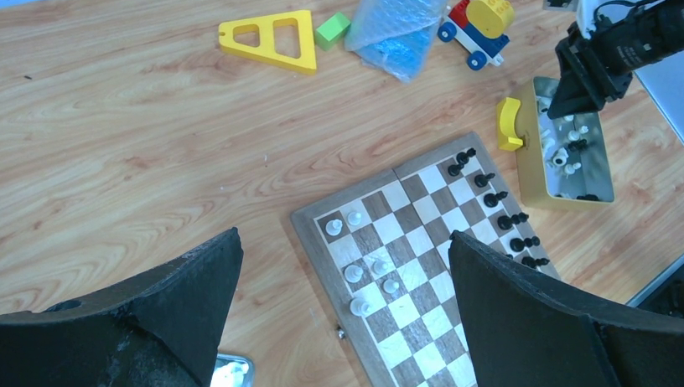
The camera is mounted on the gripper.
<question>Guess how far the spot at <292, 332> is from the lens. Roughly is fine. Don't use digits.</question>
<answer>forty-one centimetres</answer>
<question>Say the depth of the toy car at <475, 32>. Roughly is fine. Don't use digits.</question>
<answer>fifty-four centimetres</answer>
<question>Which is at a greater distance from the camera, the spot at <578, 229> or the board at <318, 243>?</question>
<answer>the spot at <578, 229></answer>
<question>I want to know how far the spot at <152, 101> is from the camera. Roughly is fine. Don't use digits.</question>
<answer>forty-four centimetres</answer>
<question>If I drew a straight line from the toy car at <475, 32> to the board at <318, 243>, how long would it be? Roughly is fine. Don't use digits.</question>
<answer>thirty-nine centimetres</answer>
